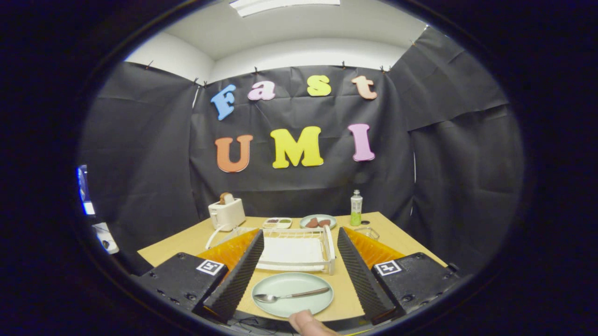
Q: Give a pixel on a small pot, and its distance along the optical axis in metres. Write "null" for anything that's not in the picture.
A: null
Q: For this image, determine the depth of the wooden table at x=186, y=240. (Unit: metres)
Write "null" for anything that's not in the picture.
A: 0.463
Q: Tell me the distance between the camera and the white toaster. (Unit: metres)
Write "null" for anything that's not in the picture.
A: 0.667
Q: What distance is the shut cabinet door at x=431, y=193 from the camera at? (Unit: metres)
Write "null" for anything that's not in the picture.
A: null
